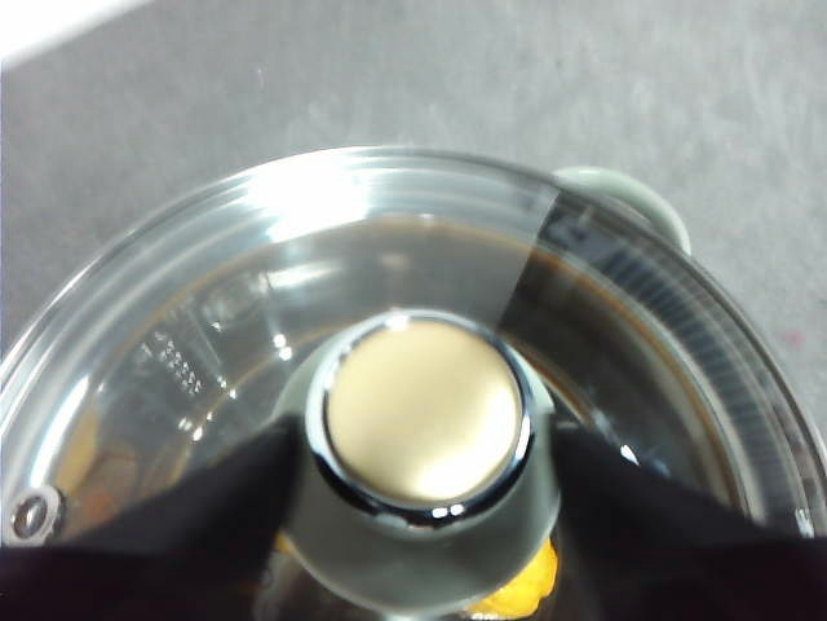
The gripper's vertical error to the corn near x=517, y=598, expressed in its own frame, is 98 millimeters down.
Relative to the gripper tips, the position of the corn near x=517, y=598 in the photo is lower.
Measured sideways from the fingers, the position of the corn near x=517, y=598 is 34 millimeters right.
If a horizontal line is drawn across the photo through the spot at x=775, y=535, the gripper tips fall above it.
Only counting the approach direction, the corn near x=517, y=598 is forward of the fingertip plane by 46 millimeters.
